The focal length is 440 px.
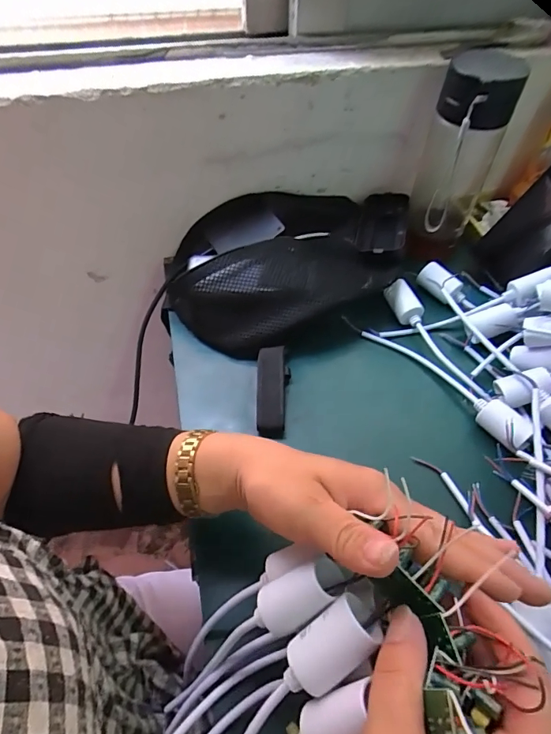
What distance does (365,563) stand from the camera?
0.640ft

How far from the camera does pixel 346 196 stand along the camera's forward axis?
537 millimetres

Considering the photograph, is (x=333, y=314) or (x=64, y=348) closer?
(x=333, y=314)

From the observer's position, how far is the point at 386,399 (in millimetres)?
428

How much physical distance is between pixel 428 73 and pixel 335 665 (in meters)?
0.502

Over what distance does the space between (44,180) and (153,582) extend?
44.7 cm

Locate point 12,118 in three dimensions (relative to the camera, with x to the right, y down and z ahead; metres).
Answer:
(-0.246, -0.232, 0.413)

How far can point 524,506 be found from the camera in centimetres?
35.0

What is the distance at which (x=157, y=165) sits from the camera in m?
0.466

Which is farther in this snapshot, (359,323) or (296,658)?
(359,323)

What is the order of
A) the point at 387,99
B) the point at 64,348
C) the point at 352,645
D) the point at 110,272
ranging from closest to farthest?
the point at 352,645 < the point at 387,99 < the point at 110,272 < the point at 64,348

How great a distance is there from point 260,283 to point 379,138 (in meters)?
0.216

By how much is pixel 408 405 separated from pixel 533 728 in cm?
27.5

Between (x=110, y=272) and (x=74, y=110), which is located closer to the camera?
(x=74, y=110)

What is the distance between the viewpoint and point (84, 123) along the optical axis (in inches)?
16.67

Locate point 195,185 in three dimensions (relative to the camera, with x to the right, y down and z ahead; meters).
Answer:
(-0.089, -0.201, 0.491)

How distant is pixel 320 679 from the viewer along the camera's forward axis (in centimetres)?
21.3

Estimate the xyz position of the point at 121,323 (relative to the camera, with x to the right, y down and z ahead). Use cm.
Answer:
(-22.0, -6.1, 63.2)

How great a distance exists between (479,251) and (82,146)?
0.448 m

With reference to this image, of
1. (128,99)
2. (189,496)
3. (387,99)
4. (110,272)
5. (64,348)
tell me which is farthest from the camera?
(64,348)

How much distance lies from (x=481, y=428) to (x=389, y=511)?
0.234 metres

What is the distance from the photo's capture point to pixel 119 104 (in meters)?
0.411

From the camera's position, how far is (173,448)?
0.292 metres
